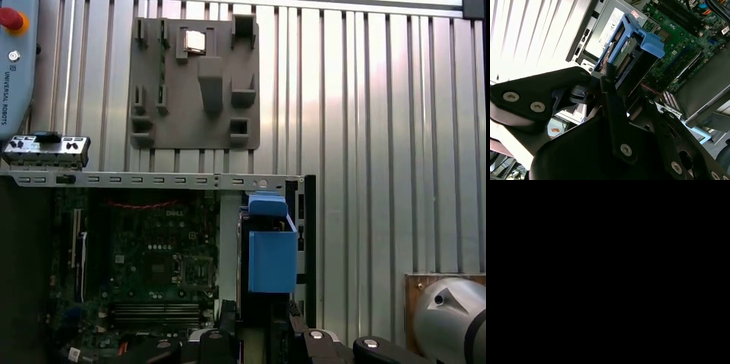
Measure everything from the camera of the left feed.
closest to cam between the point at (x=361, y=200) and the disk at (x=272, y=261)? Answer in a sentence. Comparing the point at (x=361, y=200) with the disk at (x=272, y=261), the nearer to the camera is the disk at (x=272, y=261).
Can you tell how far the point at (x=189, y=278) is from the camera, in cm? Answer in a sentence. The point at (x=189, y=278) lies at roughly 45.0 cm from the camera.
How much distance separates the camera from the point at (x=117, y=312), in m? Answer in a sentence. The point at (x=117, y=312) sits 0.438 m from the camera.
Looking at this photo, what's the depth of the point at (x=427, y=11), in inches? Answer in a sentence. The point at (x=427, y=11) is at a depth of 20.9 in.
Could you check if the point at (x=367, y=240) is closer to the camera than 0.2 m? No
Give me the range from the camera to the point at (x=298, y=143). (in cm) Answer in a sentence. The range from the camera to the point at (x=298, y=143) is 49.6 cm.
